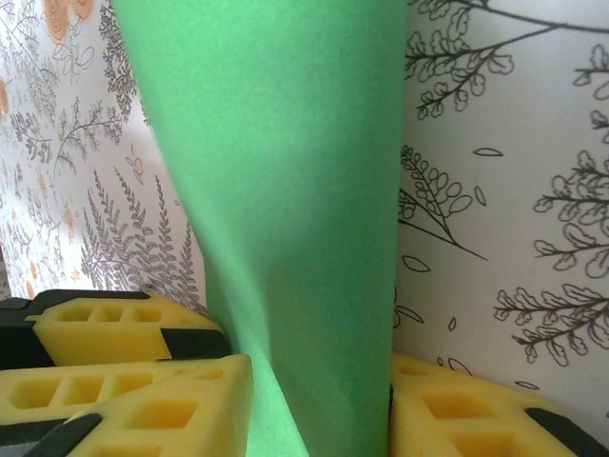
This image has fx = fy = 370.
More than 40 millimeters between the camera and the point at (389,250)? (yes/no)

Yes.

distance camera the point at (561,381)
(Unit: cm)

Approx. 6.6 centimeters.

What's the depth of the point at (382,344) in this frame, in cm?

Approx. 7.6 centimeters.

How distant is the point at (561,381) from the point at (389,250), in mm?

Approx. 38 millimeters.

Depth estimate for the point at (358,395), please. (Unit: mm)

Approx. 76 millimeters.

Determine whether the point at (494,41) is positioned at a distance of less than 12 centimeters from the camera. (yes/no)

Yes.

